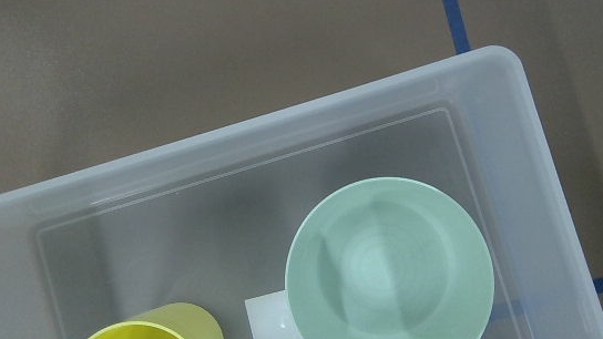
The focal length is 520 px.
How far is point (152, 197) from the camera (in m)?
0.348
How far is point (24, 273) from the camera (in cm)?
34.5
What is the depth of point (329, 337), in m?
0.320
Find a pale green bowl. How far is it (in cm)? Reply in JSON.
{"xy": [389, 279], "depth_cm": 34.0}
